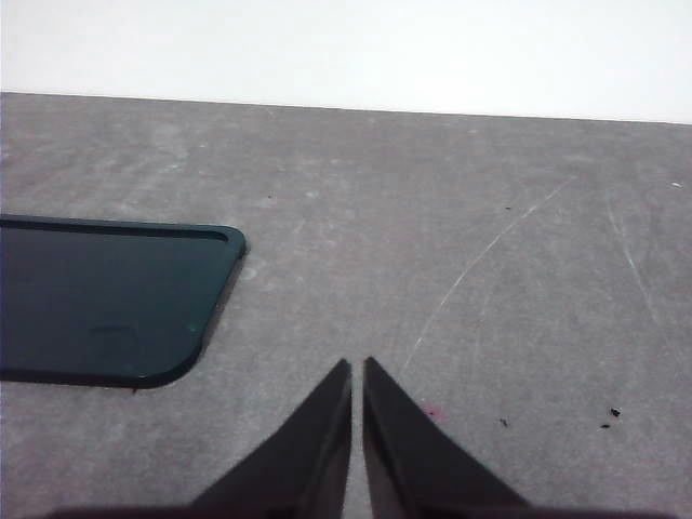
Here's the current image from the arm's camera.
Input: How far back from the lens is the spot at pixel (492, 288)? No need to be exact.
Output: roughly 35 cm
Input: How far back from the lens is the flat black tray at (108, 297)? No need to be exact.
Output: roughly 32 cm
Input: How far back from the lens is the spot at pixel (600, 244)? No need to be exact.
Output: roughly 40 cm
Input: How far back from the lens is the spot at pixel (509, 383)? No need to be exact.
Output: roughly 27 cm
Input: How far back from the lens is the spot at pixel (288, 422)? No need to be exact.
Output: roughly 9 cm
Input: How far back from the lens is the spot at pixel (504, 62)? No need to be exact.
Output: roughly 64 cm
